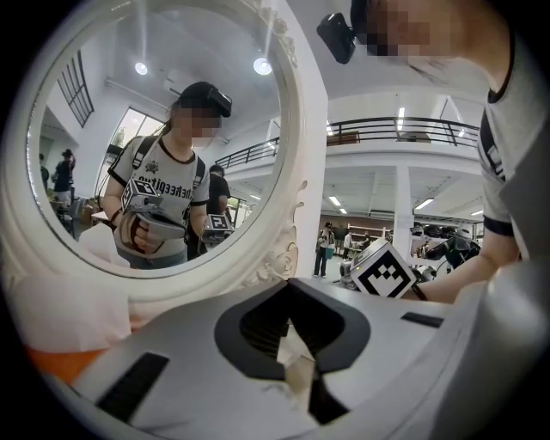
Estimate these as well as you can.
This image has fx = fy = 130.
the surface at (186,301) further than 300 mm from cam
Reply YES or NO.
NO

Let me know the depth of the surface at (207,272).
Its depth is about 15.3 cm.

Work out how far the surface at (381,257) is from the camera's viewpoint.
Roughly 12.8 cm from the viewpoint.

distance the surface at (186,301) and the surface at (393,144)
326.1 cm

